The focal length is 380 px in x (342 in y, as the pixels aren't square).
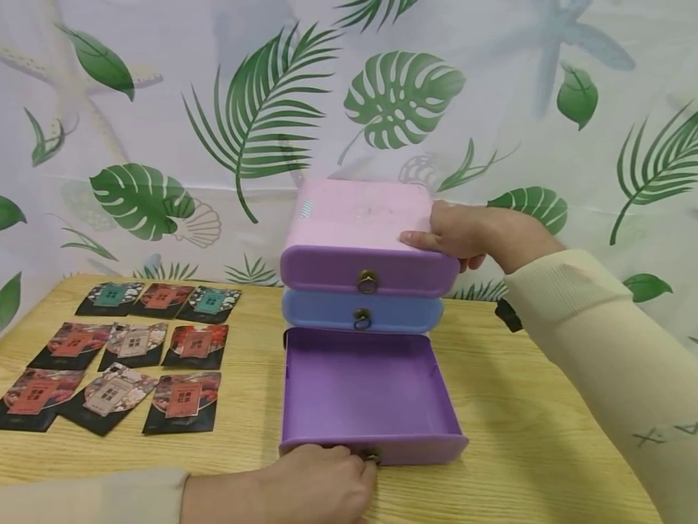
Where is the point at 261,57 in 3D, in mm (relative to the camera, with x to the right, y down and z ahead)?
(-104, -269, 442)

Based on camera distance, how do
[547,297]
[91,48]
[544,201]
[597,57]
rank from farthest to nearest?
[544,201] → [597,57] → [91,48] → [547,297]

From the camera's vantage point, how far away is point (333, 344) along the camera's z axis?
0.540 metres

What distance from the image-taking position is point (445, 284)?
439 mm

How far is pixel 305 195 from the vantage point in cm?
52.0

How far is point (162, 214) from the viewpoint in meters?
0.572

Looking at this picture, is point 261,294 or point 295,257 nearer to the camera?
point 295,257

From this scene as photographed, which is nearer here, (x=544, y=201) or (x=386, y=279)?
(x=386, y=279)

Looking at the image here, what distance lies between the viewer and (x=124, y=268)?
646mm

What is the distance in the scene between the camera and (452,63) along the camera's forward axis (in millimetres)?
461

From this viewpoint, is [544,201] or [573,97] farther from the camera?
[544,201]

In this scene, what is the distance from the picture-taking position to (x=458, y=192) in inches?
22.38

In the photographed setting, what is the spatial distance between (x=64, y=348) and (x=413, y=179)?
566mm

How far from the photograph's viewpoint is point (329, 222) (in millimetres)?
457

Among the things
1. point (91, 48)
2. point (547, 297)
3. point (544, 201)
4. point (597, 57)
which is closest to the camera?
point (547, 297)

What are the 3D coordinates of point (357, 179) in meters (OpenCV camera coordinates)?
(0.012, -0.135, 0.558)

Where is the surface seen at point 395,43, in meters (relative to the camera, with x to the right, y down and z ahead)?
(0.054, -0.286, 0.447)

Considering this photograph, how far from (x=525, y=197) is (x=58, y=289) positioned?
77.9 centimetres

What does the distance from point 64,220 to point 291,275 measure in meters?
0.421

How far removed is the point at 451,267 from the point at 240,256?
0.371 meters

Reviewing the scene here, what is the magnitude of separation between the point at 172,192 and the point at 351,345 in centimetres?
36.5

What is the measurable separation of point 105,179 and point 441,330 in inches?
22.60

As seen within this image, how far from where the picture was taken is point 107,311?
583 mm
